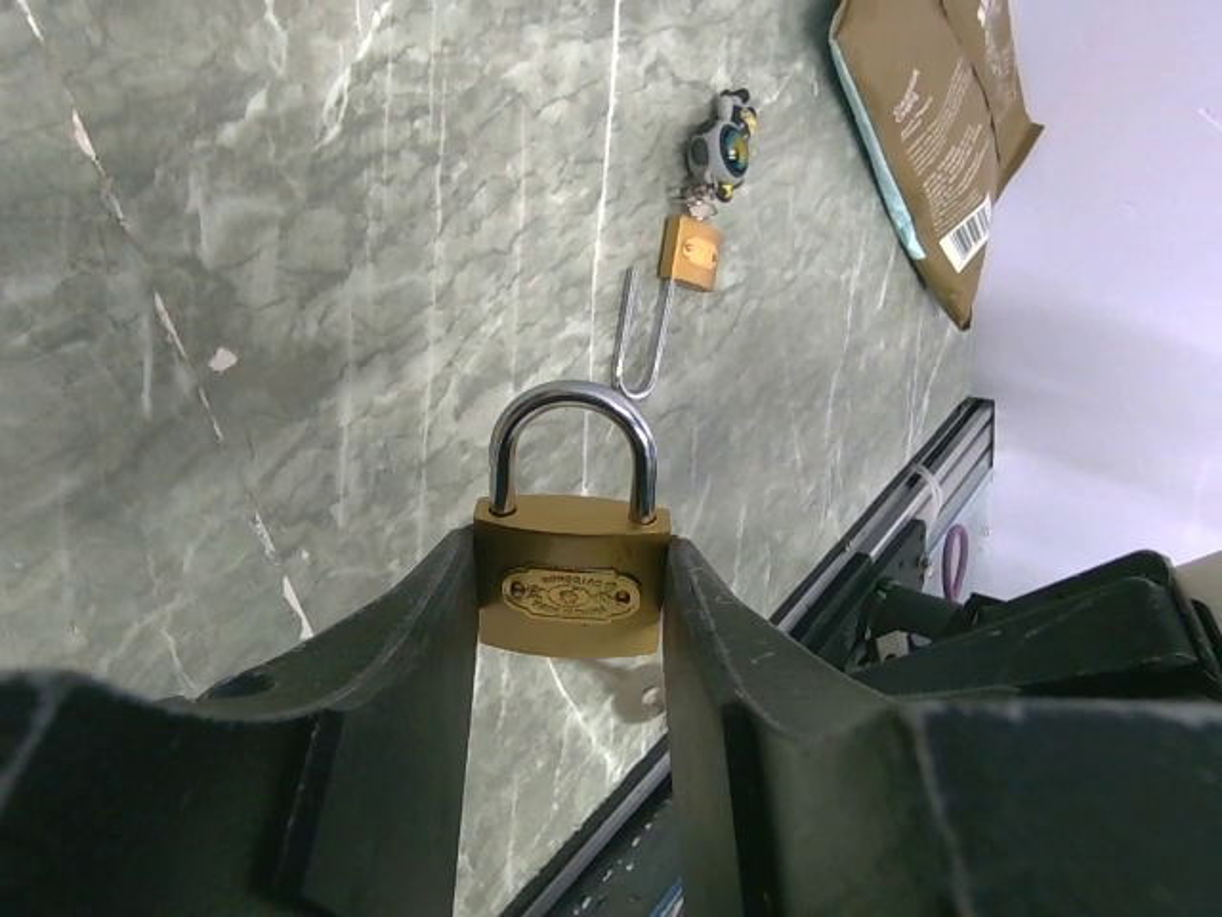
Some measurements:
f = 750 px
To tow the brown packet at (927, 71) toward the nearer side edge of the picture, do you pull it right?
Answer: Yes.
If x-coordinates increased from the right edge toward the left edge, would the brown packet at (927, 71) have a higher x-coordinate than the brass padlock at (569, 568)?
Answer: No.
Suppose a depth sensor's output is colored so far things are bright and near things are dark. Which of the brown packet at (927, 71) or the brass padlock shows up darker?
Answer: The brass padlock.
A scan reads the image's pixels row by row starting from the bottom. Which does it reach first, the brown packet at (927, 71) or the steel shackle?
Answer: The steel shackle.
